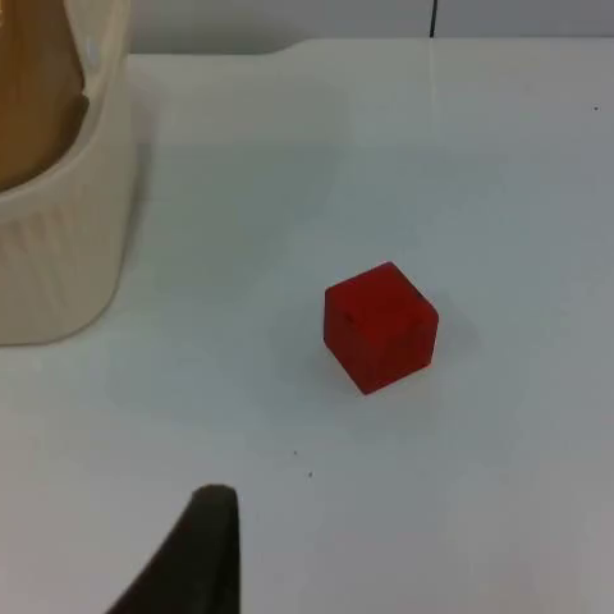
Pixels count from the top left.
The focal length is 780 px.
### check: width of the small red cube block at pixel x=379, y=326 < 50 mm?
No

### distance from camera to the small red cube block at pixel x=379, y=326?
44.7 cm

